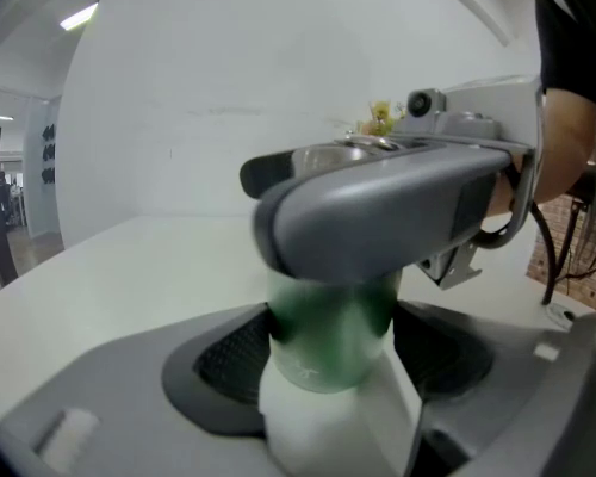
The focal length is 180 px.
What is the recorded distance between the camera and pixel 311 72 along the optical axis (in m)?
0.372

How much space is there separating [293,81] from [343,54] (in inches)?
7.38

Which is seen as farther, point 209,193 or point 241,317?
point 209,193

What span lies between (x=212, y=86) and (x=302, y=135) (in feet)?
0.892

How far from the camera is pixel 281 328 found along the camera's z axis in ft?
0.276

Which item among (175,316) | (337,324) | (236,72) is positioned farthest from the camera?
(236,72)

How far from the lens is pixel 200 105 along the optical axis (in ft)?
1.209

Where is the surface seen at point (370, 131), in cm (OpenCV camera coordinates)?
(16.7, -25.5, 36.1)

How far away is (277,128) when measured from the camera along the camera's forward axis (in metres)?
0.419

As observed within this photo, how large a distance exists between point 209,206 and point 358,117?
19.26 inches

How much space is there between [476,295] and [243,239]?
17.50 inches

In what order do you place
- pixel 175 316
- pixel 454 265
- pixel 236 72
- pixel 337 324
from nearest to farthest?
pixel 337 324 < pixel 454 265 < pixel 175 316 < pixel 236 72

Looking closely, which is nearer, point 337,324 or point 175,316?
point 337,324

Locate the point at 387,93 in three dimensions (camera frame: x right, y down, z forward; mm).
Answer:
(271, -456, 414)

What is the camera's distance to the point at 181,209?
45.3cm

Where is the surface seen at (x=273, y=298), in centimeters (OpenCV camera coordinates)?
(-1.2, 2.8, 8.3)

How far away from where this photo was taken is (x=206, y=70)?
33.6 cm

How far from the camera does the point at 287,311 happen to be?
78 mm

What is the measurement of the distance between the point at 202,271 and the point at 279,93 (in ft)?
1.476

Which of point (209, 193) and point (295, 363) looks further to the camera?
point (209, 193)

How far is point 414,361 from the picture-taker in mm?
64

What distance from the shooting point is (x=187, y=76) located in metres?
0.333

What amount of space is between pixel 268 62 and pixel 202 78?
0.588 feet
